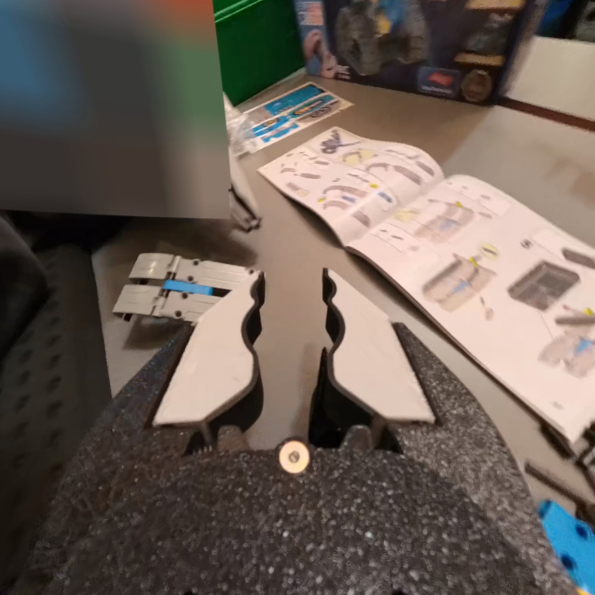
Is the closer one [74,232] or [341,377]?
[341,377]

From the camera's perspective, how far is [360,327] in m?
0.091

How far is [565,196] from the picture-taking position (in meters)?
0.213

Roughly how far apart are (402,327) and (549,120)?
0.350 meters

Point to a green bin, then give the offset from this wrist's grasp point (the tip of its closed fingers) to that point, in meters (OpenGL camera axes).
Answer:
(257, 48), offset (-0.064, 0.391, -0.255)

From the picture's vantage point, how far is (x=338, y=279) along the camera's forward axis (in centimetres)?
12.1

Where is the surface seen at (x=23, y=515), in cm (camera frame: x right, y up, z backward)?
(-16.0, -12.7, -14.6)

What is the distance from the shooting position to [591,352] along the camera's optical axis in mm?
150

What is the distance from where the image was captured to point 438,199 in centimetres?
22.1

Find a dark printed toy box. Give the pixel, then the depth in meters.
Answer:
(418, 48), 0.305 meters

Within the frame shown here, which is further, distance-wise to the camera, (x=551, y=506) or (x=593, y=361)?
(x=593, y=361)

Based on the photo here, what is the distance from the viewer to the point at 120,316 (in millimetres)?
204

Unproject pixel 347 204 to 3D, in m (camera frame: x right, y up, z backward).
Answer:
(0.047, 0.088, -0.235)

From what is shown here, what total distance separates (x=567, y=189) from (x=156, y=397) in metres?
0.333

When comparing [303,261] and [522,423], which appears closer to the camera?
[522,423]

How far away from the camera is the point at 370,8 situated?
0.312m

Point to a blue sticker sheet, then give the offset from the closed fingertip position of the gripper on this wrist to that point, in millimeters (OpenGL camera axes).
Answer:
(289,112), offset (-11, 273, -238)

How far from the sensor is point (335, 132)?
13.01 inches

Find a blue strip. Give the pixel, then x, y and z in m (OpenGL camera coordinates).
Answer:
[183,289], at (-0.093, 0.006, -0.203)

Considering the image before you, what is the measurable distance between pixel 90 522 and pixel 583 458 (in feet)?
0.672

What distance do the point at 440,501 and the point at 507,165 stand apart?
316 millimetres
